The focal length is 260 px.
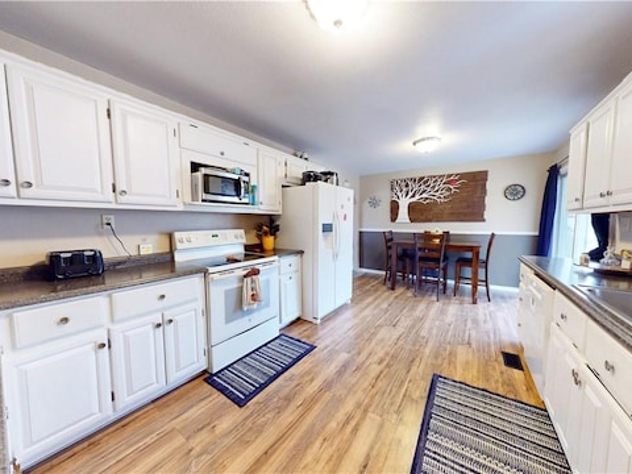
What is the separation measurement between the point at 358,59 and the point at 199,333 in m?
2.17

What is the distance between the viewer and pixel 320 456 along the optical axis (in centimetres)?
135

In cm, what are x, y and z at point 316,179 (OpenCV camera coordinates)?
(2, -72, 322)

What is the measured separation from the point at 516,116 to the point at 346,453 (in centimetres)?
307

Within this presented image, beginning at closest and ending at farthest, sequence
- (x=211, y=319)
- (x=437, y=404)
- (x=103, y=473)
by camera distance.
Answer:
1. (x=103, y=473)
2. (x=437, y=404)
3. (x=211, y=319)

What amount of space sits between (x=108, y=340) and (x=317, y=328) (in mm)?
1843

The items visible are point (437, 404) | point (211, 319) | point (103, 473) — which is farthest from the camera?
point (211, 319)

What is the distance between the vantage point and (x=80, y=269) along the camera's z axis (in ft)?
5.39

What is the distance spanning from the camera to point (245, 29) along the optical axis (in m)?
1.41

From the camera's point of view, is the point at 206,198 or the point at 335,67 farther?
the point at 206,198

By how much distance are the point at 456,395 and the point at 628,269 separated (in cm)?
138

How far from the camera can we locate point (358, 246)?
18.0ft

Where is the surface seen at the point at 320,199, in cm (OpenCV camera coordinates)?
(6, -41, 281)

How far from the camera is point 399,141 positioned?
3.17 metres

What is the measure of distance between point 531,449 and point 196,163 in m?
2.87

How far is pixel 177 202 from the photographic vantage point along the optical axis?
2.05 metres

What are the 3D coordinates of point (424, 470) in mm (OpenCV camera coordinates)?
(540, 1152, 1250)

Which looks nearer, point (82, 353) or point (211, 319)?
point (82, 353)

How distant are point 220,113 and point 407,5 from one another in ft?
6.08

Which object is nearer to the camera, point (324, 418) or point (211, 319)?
point (324, 418)

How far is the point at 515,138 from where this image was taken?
3.04 meters

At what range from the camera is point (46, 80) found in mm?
1453

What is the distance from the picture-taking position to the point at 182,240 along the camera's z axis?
227cm
